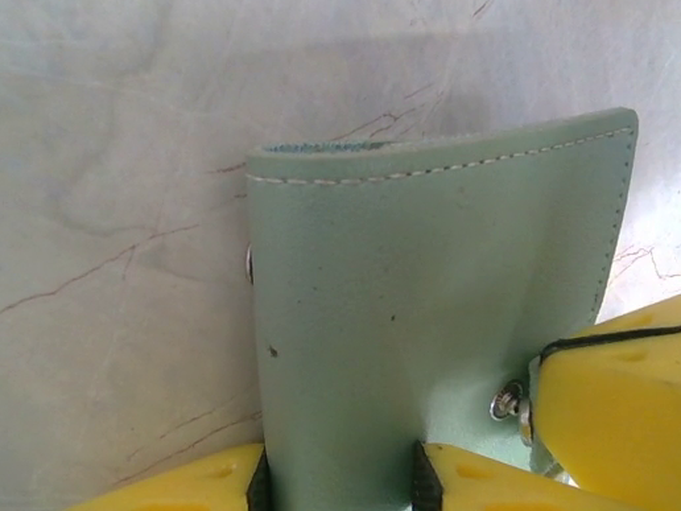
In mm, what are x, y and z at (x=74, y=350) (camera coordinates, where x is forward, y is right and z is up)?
(68, -35, -13)

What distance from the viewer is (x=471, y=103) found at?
0.308 feet

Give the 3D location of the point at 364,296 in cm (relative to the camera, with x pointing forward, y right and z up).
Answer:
(7.0, 0.3, -0.6)

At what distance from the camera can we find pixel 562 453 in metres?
0.082

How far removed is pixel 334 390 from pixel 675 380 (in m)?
0.043

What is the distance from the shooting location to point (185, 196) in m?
0.070

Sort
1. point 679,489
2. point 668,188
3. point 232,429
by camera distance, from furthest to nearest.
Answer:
1. point 668,188
2. point 232,429
3. point 679,489

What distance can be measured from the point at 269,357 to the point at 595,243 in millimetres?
66

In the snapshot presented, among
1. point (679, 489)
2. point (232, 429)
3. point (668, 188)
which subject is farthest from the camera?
point (668, 188)

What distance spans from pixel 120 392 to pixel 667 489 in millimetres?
74

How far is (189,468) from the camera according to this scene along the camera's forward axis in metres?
0.076

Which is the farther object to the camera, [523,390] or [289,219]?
[523,390]

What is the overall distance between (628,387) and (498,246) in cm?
2.7

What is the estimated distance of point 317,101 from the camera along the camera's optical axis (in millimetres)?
77

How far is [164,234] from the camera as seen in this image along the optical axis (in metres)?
0.070

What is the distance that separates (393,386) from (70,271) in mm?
48

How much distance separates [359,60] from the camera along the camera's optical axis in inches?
3.09

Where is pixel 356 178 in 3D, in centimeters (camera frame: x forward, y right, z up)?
(6.3, 0.2, 0.9)

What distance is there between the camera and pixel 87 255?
65 millimetres

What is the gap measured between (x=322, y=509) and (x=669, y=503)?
1.89 inches

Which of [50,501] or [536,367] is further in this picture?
[536,367]

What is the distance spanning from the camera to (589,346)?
0.269 feet

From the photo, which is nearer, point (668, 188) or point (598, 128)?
point (598, 128)
